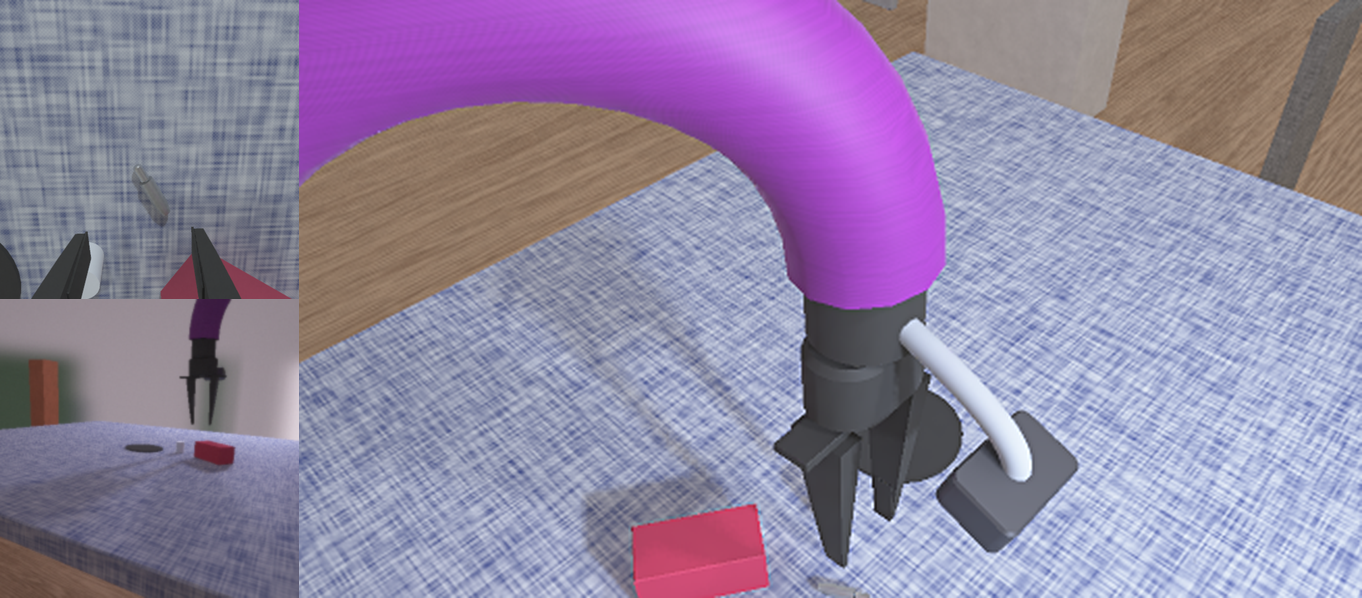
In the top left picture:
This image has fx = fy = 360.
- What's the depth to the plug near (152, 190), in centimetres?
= 21.0
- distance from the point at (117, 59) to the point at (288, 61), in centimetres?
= 9.4
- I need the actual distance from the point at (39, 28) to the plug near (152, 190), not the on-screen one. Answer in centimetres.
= 10.8
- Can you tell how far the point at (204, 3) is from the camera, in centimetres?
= 18.4
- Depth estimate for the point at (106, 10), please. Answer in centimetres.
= 18.4
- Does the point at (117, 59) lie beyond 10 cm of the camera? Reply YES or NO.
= YES
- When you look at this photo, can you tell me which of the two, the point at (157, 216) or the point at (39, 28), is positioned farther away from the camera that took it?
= point at (157, 216)
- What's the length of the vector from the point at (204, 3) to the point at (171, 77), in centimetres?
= 4.1
